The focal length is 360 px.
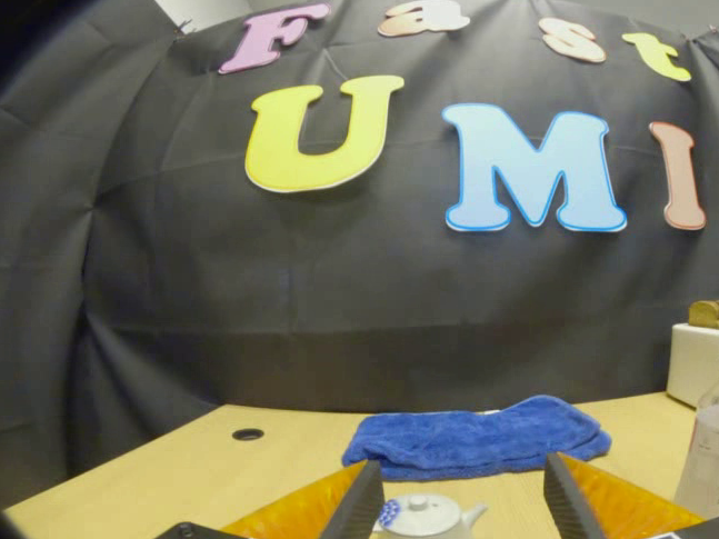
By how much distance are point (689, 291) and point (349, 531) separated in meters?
0.857

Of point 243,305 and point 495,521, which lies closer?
point 495,521

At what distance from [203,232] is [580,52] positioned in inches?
41.36

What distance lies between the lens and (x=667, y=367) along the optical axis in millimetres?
527

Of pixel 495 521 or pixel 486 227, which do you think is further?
pixel 486 227

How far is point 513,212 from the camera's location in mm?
635

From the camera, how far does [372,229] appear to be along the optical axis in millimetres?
682

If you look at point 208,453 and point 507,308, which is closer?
point 208,453

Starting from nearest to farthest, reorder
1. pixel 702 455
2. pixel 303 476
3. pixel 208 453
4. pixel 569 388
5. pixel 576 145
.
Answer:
pixel 702 455
pixel 303 476
pixel 208 453
pixel 569 388
pixel 576 145

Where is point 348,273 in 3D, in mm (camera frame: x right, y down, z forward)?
(-22, 9, 680)

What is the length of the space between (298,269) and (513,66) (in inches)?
28.78

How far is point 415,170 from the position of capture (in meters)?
0.683

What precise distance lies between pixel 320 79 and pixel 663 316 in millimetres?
1009

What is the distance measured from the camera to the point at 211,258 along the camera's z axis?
0.725 meters

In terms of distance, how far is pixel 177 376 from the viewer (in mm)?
731

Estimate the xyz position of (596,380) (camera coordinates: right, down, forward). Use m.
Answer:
(0.467, 0.251, 0.564)

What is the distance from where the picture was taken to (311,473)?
409mm

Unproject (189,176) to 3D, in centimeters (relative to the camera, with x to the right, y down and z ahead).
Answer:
(-41.8, -25.5, 75.7)

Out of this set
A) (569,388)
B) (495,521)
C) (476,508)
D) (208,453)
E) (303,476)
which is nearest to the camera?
(476,508)

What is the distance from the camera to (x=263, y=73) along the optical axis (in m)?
0.792

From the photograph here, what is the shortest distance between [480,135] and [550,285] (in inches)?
15.11

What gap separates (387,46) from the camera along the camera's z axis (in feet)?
2.448

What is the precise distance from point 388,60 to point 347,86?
133 mm
